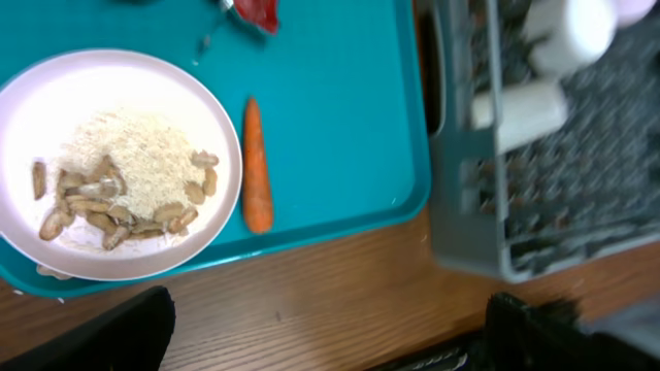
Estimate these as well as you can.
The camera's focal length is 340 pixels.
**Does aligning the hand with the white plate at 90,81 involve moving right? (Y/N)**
N

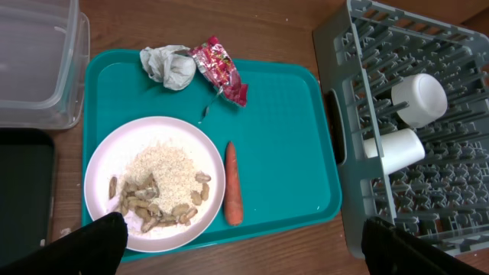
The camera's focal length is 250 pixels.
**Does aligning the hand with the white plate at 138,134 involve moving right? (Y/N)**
N

